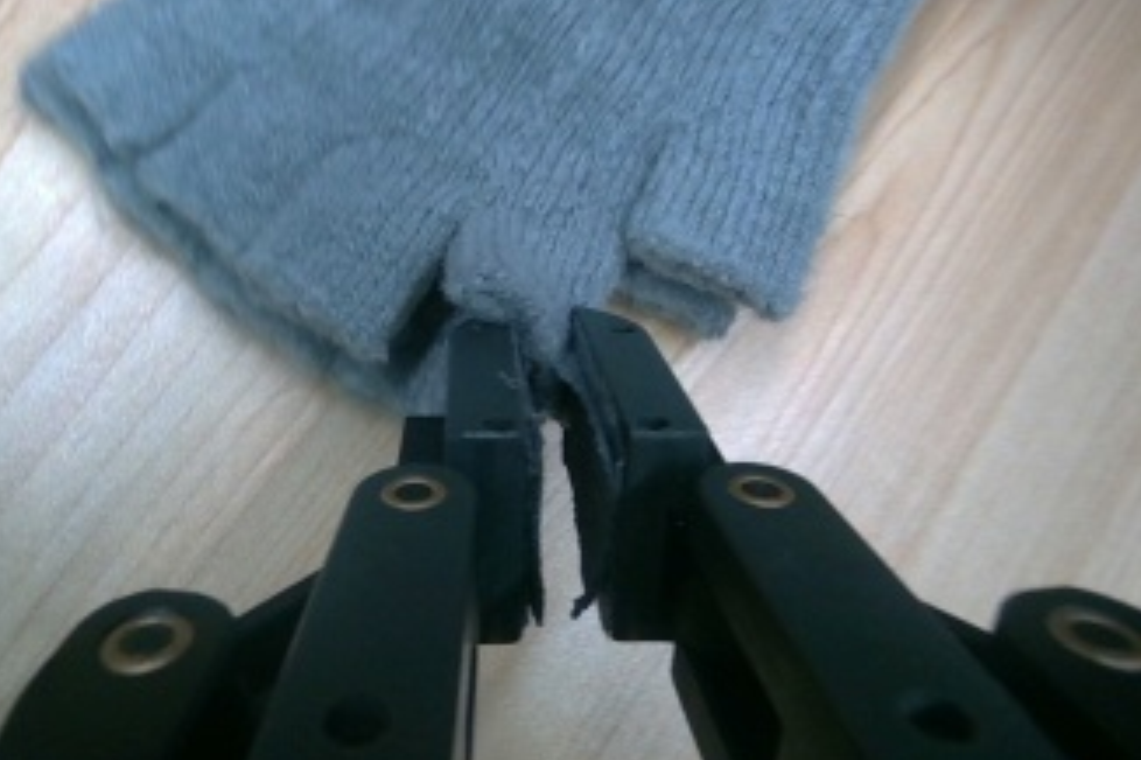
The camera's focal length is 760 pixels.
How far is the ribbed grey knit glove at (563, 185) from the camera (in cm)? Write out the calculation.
Physical size ≈ 11.4 cm
Endpoints: (110, 185), (831, 185)
Apparent size = 831 - 110 = 721 px
Distance = focal length × physical size / apparent size = 760 × 11.4 / 721 = 12.0 cm
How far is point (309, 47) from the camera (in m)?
0.116
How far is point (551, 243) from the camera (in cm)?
10.9
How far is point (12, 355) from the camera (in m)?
0.117
